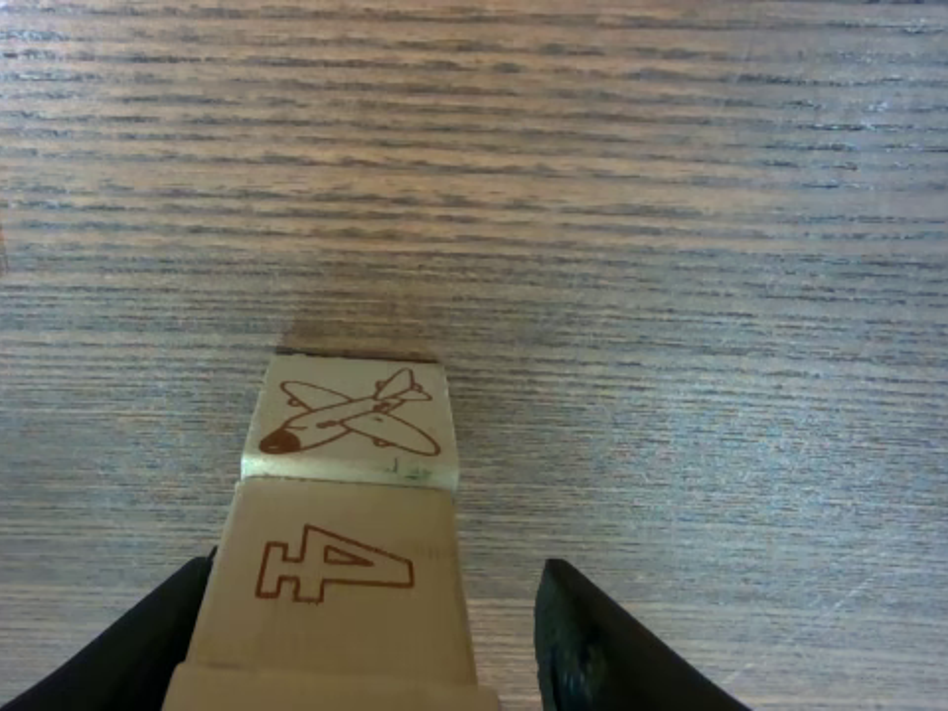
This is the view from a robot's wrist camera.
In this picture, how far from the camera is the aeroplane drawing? 9.7 centimetres
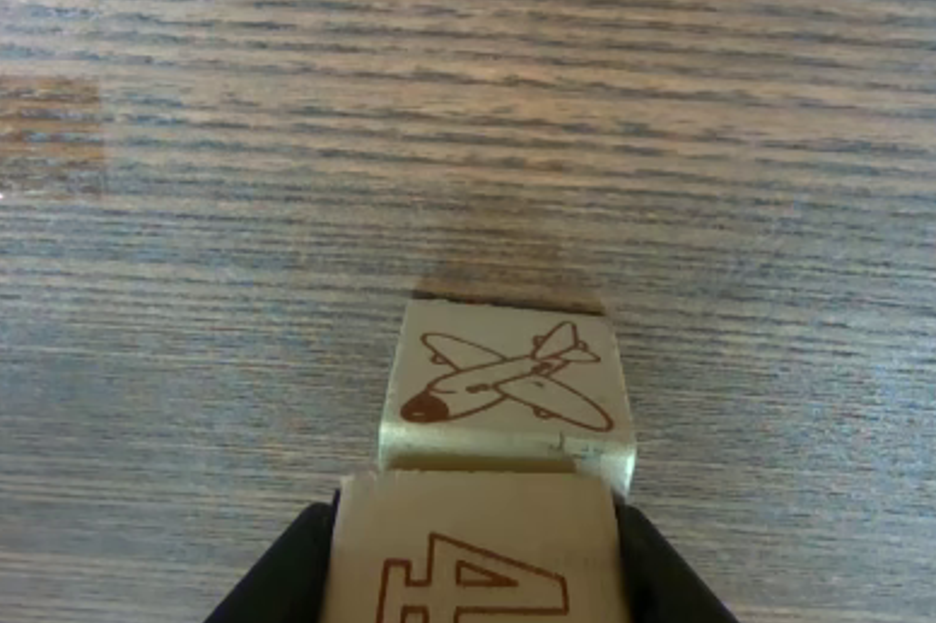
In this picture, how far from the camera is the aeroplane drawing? 10.0 centimetres
